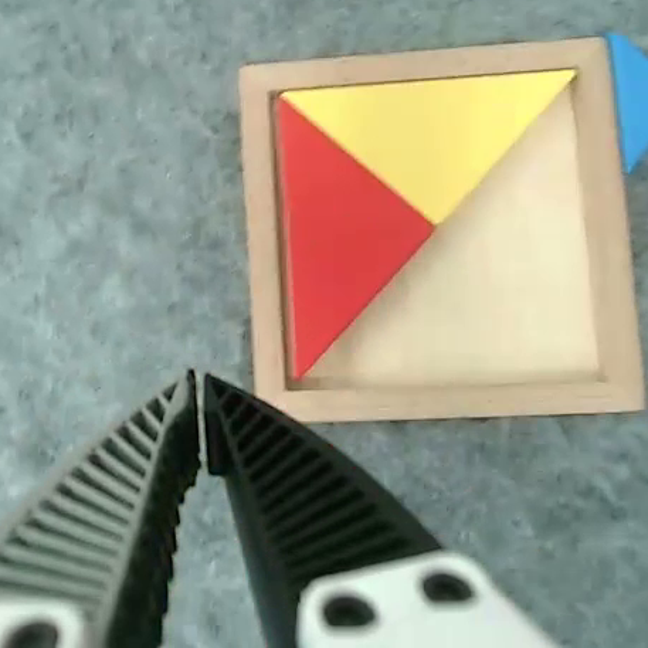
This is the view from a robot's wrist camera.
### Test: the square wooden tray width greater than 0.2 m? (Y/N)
N.

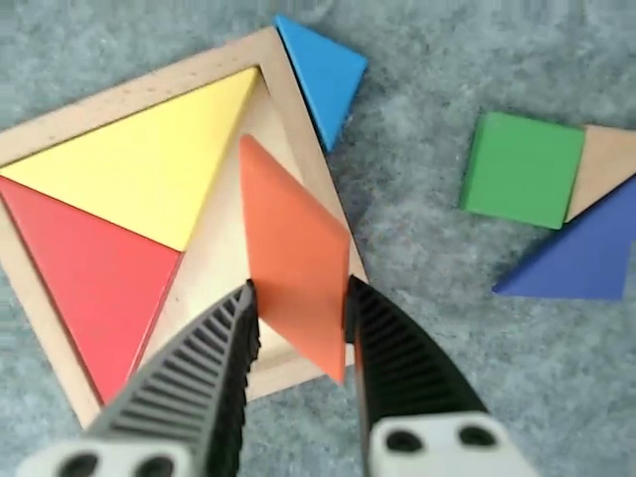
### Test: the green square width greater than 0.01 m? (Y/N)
Y.

